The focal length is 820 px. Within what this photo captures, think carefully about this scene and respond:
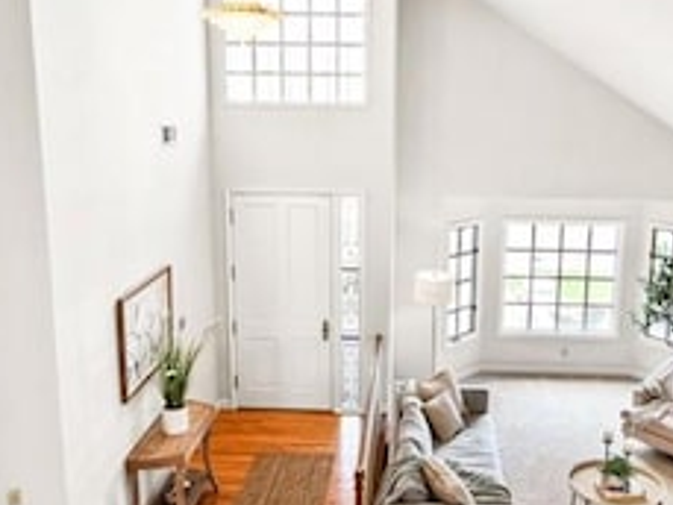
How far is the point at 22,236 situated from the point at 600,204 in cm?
631

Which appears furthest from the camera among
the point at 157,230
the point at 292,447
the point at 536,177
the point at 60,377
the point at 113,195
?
the point at 536,177

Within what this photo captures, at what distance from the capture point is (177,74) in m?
6.60

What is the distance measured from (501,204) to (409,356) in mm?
1916

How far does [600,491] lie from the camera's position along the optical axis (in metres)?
5.99

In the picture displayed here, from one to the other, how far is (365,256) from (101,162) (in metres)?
3.38

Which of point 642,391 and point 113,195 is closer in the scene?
point 113,195

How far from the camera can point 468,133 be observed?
859 cm

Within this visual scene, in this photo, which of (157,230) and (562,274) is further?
(562,274)

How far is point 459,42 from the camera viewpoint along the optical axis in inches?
329

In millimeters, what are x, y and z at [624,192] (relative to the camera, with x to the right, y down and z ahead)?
(3094, -654, 8564)

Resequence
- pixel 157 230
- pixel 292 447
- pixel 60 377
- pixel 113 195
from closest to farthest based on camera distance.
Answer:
pixel 60 377, pixel 113 195, pixel 157 230, pixel 292 447

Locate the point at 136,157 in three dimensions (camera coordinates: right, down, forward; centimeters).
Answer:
(-133, -66, 566)

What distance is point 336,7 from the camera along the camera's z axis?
24.8 feet

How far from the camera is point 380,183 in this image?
7.67 m

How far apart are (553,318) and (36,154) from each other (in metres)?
6.69

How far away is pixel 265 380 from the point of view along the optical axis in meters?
8.11

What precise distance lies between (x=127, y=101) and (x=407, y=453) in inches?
125

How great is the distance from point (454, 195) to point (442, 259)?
2.33 ft

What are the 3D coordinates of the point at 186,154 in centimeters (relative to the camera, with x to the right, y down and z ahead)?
(-122, -84, 693)

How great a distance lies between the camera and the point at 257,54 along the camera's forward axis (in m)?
7.59

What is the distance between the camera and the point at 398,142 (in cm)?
867

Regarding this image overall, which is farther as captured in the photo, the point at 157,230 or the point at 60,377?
the point at 157,230
